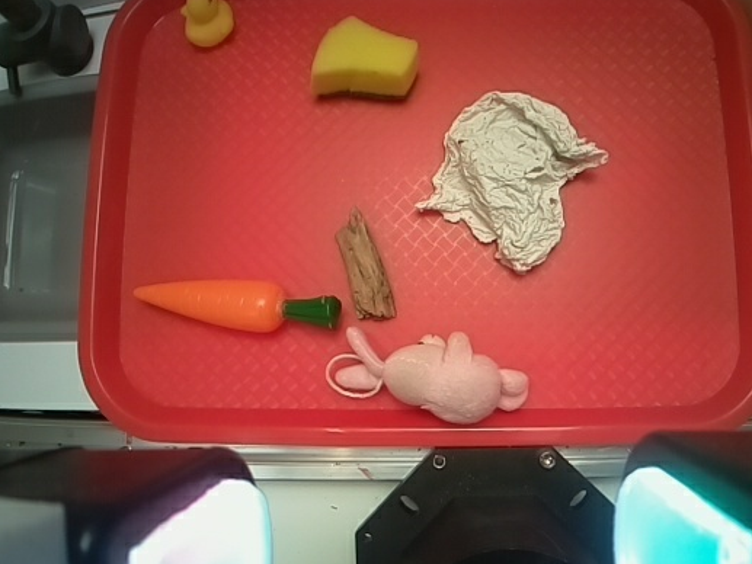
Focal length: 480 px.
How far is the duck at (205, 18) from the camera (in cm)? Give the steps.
Physical size ≈ 3.0 cm
Opposite edges: (186, 18), (233, 18)
Size in the image = 233 - 186 = 47 px
Depth = focal length * physical size / size in the image = 480 * 3.0 / 47 = 30.6 cm
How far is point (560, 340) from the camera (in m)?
0.28
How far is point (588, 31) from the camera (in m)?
0.30
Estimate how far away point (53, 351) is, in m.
0.30
